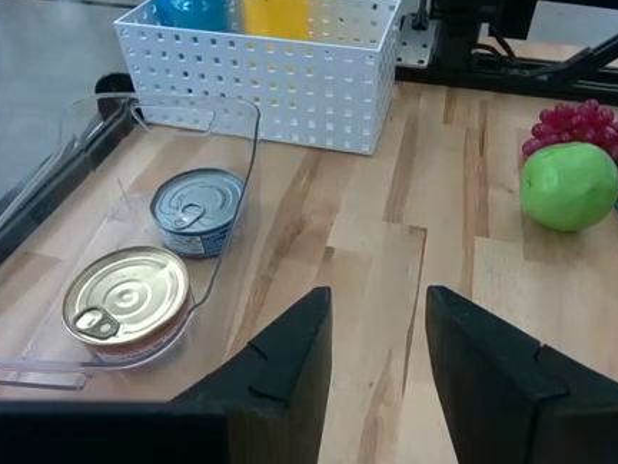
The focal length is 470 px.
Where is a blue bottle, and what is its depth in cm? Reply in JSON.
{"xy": [195, 2], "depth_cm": 50.4}
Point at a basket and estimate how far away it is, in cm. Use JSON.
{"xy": [318, 83], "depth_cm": 46.8}
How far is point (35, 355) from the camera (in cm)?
34.0
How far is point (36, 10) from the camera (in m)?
3.100
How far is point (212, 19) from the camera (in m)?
0.517
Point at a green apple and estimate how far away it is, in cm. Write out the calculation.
Position in the image: (570, 175)
Edges: (570, 143), (570, 231)
Apparent span = 231 - 143 = 88 px
Actual span ≈ 7.6 cm
Depth = focal length * actual span / apparent span = 470 * 7.6 / 88 = 40.6 cm
